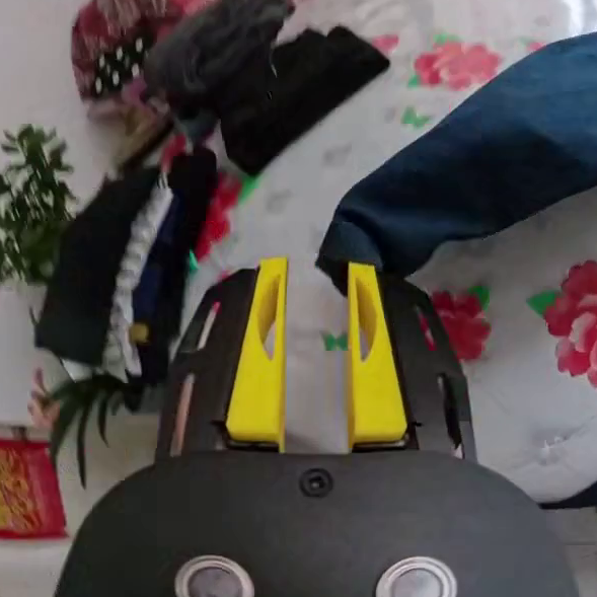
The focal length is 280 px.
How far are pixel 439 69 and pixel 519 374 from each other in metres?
0.48

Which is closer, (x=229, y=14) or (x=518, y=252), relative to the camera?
(x=518, y=252)

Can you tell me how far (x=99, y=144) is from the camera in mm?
1029

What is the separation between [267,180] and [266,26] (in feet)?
1.49

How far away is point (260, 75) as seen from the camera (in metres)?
0.47

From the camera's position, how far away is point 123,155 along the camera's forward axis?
90.9 centimetres

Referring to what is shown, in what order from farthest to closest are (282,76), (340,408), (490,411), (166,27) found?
(166,27) → (282,76) → (340,408) → (490,411)

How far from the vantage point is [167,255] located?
1.617ft

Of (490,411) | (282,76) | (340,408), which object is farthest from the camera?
(282,76)

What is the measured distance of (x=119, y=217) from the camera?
1.320ft

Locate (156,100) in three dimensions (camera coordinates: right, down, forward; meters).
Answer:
(-0.568, -0.730, 0.852)

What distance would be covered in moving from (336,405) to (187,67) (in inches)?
28.92

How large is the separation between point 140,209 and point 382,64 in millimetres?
507

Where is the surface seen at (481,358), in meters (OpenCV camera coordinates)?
(0.189, 0.068, 0.257)

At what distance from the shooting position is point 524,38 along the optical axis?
0.25m

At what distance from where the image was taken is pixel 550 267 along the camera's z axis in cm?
22.8

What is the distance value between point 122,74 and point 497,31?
123.5cm

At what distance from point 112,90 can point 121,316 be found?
1.03 m

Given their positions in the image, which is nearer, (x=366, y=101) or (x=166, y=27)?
(x=366, y=101)

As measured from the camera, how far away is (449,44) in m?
0.34

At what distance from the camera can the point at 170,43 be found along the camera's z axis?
476 millimetres

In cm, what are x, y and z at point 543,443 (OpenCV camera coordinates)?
(23.7, 15.6, 19.8)

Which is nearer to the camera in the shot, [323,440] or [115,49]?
[323,440]
